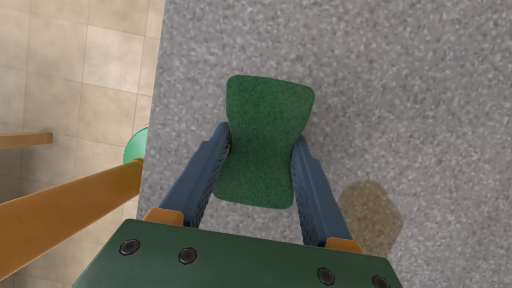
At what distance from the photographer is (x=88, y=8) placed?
1.051 m

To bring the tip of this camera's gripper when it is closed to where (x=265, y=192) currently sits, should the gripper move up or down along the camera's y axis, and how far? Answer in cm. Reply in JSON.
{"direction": "down", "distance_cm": 4.3}

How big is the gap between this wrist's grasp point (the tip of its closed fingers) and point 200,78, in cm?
9.1

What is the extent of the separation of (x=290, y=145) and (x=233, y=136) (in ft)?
0.138

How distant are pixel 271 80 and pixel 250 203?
0.305ft

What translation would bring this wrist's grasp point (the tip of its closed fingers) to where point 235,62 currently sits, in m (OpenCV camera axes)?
(-0.024, -0.075, 0.032)

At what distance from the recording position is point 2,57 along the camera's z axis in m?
1.084

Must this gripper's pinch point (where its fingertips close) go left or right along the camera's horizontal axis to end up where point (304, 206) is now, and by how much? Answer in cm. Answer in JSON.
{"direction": "right", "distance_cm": 2.0}

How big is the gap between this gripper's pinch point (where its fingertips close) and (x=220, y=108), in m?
0.063

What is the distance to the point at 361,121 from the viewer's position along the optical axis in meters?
0.205

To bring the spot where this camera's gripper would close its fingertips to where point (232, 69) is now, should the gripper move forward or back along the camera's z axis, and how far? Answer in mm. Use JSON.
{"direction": "forward", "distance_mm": 33}

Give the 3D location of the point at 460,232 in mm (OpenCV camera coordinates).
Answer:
(221, 96, 218)

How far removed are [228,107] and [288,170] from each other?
0.063 metres

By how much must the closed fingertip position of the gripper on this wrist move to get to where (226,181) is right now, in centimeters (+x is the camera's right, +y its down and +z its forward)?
(-2.6, 3.4, -1.5)

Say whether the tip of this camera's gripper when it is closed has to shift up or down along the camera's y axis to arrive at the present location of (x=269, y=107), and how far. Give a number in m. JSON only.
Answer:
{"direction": "up", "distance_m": 0.020}

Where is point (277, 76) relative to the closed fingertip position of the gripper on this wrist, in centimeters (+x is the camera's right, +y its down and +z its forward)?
(1.7, -6.2, 3.3)

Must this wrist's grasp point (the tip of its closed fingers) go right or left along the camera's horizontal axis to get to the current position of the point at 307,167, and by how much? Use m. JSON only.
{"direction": "right", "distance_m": 0.027}

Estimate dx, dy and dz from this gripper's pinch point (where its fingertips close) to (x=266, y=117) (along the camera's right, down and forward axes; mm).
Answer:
(4, -13, -22)

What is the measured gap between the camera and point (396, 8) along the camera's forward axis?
0.193 meters

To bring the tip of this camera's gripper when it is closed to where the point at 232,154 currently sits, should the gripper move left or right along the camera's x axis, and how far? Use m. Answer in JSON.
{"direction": "left", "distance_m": 0.021}
